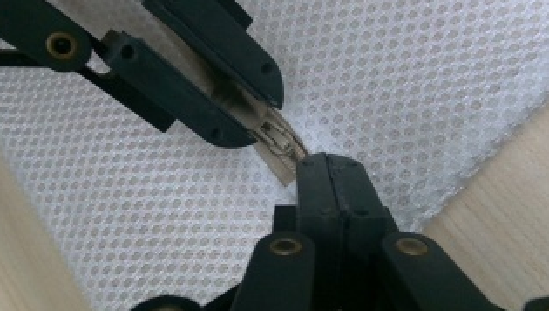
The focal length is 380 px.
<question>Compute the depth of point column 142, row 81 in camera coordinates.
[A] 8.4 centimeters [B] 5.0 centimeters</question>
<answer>[A] 8.4 centimeters</answer>
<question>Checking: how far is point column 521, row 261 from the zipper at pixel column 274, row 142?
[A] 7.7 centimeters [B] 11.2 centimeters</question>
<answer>[A] 7.7 centimeters</answer>
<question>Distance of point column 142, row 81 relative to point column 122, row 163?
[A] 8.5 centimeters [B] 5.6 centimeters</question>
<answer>[B] 5.6 centimeters</answer>
